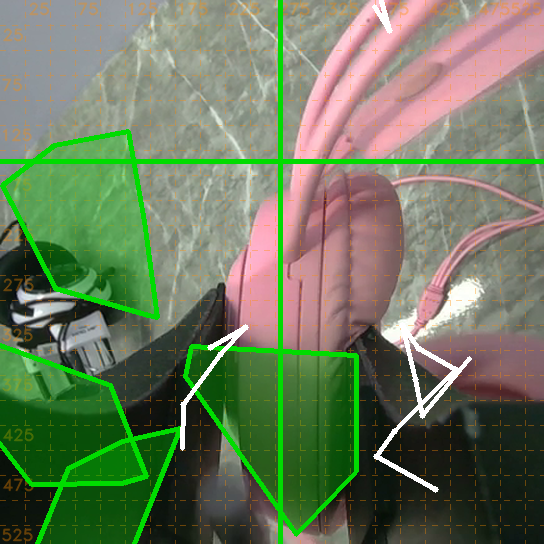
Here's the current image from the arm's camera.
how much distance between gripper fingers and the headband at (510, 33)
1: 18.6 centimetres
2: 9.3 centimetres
2: 9.3 centimetres
